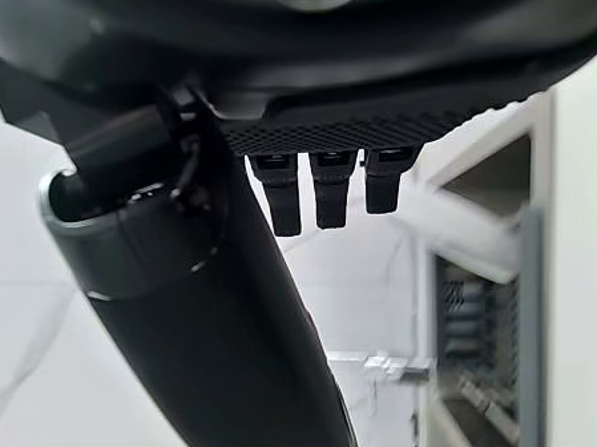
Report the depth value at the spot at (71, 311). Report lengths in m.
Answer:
0.695 m
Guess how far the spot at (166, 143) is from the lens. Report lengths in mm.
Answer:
59 mm
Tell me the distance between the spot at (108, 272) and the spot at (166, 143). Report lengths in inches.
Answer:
0.9 in
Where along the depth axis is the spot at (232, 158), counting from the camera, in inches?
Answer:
2.7 in
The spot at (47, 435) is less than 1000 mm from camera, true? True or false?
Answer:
true
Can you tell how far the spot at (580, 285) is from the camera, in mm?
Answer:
239 mm
